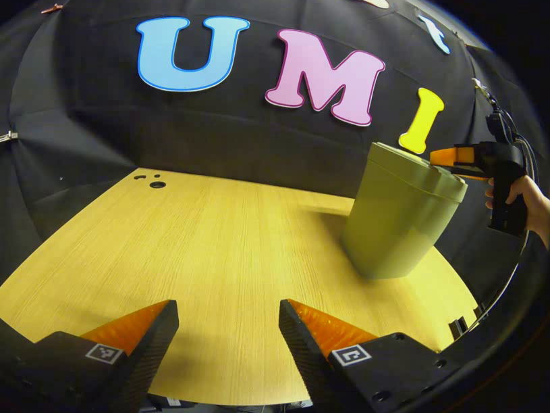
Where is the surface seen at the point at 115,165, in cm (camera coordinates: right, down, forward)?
(-55.8, -17.2, 60.5)

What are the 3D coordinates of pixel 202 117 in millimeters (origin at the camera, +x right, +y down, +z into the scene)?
(-204, -309, 574)

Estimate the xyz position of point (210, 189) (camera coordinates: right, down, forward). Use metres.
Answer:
(-0.204, -0.062, 0.667)

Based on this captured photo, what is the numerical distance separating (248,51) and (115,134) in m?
0.528

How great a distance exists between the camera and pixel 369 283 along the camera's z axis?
43.4 centimetres

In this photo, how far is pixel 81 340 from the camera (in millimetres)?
51

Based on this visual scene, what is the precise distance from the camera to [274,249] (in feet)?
1.554

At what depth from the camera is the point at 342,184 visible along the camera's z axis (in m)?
0.764

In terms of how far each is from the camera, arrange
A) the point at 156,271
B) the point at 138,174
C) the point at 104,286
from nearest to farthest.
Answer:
1. the point at 104,286
2. the point at 156,271
3. the point at 138,174

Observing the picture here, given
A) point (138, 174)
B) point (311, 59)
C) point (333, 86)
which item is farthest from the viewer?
point (138, 174)

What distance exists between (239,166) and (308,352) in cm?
67.4

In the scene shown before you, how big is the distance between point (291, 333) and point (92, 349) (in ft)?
0.382

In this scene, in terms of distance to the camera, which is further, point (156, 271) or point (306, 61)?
point (306, 61)

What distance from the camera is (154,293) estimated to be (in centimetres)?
27.7

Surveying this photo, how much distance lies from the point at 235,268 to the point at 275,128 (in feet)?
1.573

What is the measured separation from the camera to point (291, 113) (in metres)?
0.605

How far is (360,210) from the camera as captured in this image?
500 millimetres

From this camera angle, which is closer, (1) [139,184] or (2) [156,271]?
(2) [156,271]

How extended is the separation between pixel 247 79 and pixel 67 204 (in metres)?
0.788

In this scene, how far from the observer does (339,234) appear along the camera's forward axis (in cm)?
60.2

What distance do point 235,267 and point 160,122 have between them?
54.0 cm

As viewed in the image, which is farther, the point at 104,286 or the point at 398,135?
the point at 398,135

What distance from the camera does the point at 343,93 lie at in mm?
575
